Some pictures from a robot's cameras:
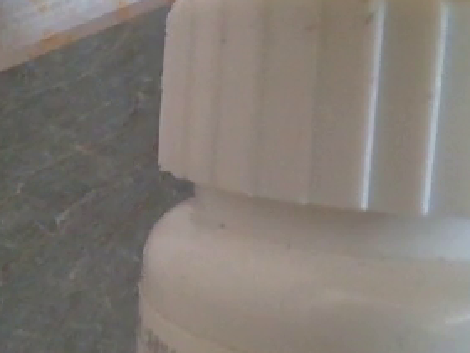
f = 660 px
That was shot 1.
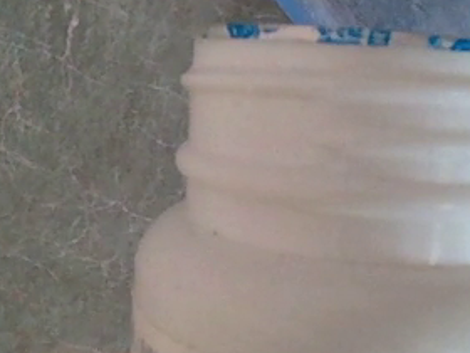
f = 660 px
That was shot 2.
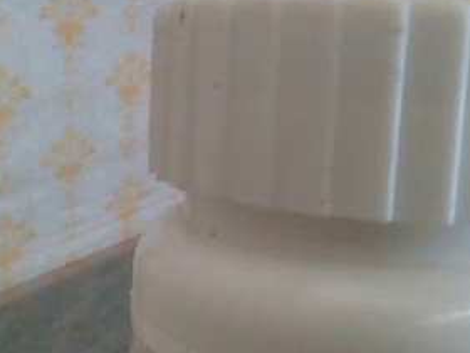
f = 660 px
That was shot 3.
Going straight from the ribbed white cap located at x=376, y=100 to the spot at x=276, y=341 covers 0.018m.
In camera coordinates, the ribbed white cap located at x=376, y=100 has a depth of 0.043m.
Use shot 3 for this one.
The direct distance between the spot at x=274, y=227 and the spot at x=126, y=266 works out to 0.600m.
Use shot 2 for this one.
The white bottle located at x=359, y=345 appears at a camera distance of 0.048m.
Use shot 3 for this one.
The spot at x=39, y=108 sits 0.569m from the camera.
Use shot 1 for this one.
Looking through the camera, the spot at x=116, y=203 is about 0.415m away.
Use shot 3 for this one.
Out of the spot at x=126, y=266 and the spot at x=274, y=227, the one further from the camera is the spot at x=126, y=266.
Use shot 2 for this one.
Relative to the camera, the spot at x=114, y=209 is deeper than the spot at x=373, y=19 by 0.035m.
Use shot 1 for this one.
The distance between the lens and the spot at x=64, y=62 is 0.520m.
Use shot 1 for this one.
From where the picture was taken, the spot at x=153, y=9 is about 0.583m away.
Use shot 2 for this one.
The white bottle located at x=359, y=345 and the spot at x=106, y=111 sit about 0.099m from each other.
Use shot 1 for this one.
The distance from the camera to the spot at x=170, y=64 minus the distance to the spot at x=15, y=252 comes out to -0.318m.
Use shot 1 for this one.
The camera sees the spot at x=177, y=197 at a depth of 0.419m.
